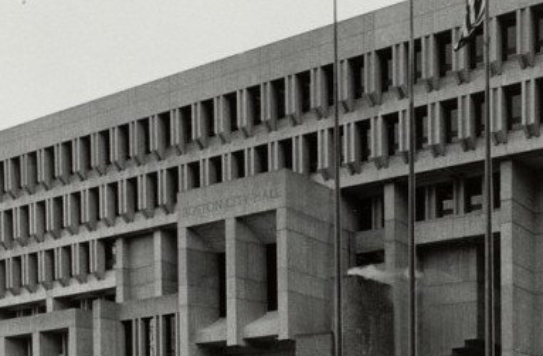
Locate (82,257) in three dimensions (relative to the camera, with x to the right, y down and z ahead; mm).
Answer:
(-11805, 4974, 66499)

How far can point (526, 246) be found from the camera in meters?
48.1

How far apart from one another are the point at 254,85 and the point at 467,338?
58.6 ft

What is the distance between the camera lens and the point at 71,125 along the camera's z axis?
6739cm

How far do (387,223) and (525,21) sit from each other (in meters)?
11.2

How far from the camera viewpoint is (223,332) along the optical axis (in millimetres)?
50916

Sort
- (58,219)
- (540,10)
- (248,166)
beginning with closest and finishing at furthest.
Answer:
(540,10)
(248,166)
(58,219)

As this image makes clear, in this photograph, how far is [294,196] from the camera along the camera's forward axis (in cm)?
4927

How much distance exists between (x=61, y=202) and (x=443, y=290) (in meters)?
28.3

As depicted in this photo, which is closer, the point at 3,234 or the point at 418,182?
the point at 418,182

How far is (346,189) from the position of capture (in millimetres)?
53176

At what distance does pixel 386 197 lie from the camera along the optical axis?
51.7m

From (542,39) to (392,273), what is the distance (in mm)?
12685

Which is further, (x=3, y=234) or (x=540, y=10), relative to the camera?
(x=3, y=234)

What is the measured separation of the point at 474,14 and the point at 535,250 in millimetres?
21099

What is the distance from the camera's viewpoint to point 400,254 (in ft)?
166

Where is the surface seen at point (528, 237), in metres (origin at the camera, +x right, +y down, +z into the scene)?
(11.70, 2.71, 48.28)

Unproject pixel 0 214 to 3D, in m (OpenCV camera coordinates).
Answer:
(-18.29, 2.50, 72.00)

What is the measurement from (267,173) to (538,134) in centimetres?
1230

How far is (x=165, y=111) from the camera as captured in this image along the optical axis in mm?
61691

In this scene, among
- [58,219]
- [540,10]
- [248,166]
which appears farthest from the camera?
[58,219]

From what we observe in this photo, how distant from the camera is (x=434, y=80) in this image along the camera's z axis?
50.3m
